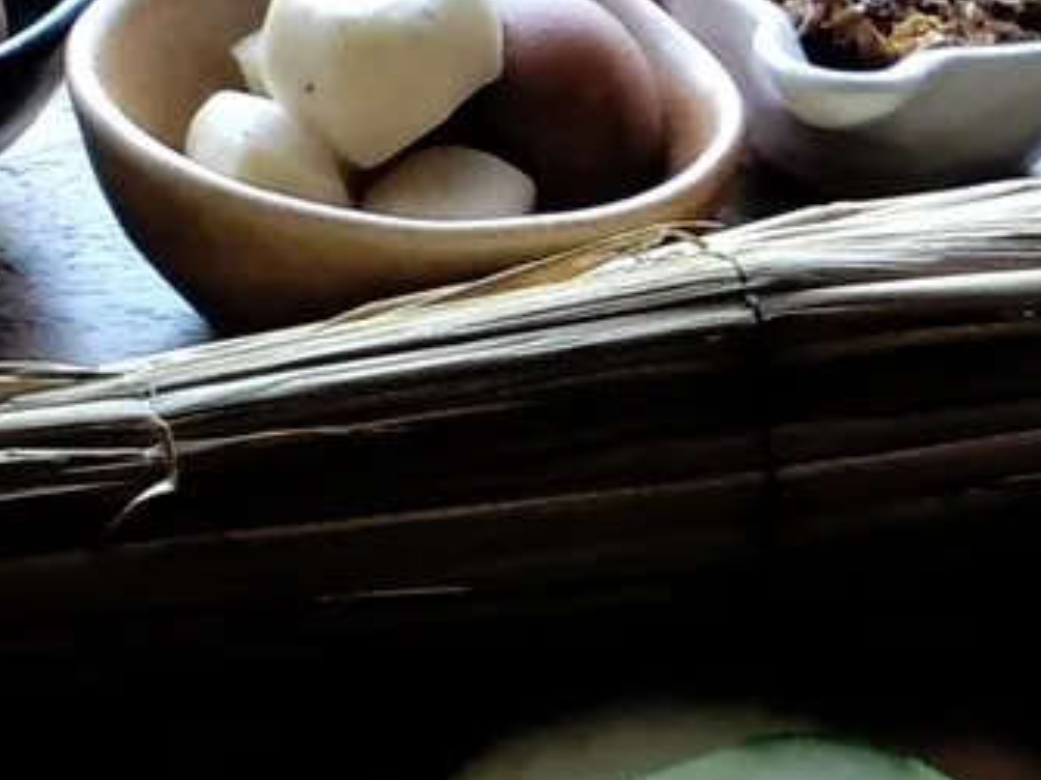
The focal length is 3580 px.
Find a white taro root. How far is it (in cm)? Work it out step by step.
Pixel: (380, 48)
Edge pixels: (265, 82), (495, 10)
Size in the image = √((495 − 265)² + (82 − 10)²) = 241 px
Actual size ≈ 4.1 cm
Depth = focal length × actual size ÷ size in the image = 3580 × 4.1 ÷ 241 = 60.9 cm
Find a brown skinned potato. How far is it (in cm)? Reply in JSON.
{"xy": [570, 100], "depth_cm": 62.4}
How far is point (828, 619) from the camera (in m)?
0.600
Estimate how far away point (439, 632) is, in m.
0.570
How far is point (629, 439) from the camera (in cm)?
57.3
